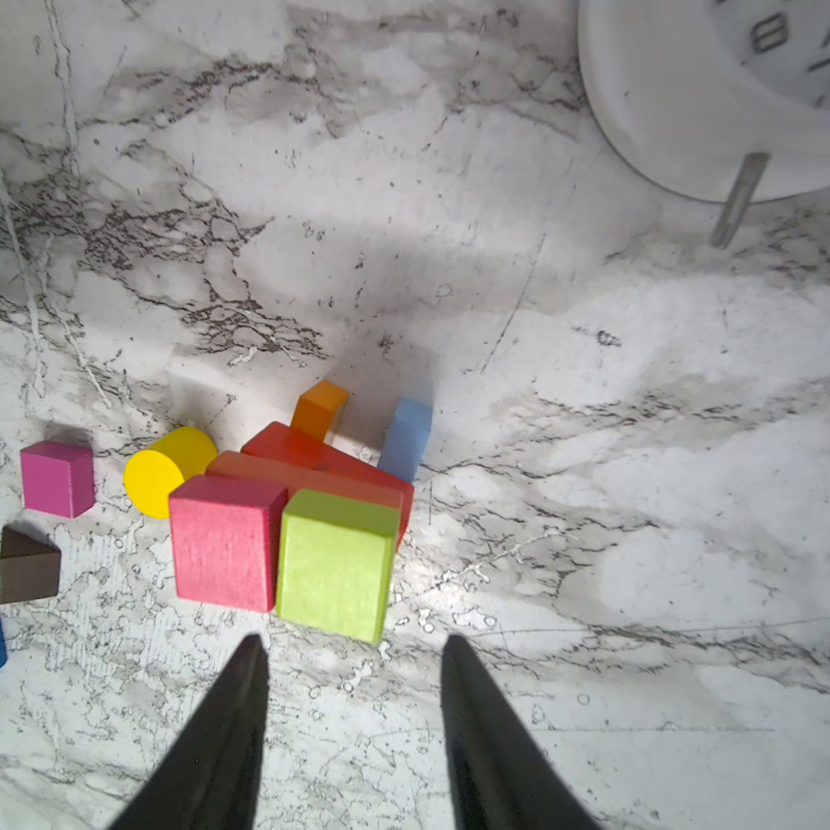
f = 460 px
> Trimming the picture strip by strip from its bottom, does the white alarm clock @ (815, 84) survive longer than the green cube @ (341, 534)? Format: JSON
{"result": "yes"}
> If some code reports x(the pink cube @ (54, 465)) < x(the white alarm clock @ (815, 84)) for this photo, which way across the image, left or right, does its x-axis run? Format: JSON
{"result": "right"}
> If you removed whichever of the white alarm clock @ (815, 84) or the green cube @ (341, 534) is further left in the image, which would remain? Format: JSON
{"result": "the white alarm clock"}
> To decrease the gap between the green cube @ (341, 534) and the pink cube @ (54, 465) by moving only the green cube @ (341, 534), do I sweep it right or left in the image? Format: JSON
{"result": "left"}
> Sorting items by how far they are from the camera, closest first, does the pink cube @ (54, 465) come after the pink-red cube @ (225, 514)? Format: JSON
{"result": "yes"}
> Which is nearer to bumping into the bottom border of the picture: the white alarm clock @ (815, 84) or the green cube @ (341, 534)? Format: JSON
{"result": "the green cube"}
